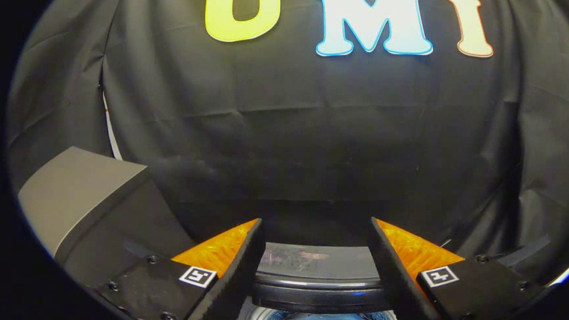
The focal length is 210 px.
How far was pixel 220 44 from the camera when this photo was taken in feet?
1.941

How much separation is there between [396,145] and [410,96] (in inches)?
7.48

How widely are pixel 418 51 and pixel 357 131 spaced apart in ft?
1.196

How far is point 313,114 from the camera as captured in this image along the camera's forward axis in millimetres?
644

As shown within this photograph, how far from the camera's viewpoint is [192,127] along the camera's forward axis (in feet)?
2.405

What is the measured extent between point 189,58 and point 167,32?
0.585 ft

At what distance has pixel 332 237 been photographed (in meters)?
0.886

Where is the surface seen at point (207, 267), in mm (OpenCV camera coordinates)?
(-41, 63, 87)

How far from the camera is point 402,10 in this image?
0.403 metres

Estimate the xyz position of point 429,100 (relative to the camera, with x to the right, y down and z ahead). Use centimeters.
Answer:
(45.0, -20.5, 51.8)

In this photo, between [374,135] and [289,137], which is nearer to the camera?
[374,135]

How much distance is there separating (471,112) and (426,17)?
41.1 cm

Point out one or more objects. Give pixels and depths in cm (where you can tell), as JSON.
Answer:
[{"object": "washing machine", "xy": [315, 291]}, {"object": "black cloth wall", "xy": [315, 125], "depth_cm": 65.9}]

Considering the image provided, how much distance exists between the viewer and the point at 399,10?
407mm

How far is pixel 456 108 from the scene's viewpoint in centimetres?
50.4

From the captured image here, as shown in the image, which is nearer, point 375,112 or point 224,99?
point 375,112

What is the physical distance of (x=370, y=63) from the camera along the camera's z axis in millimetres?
523
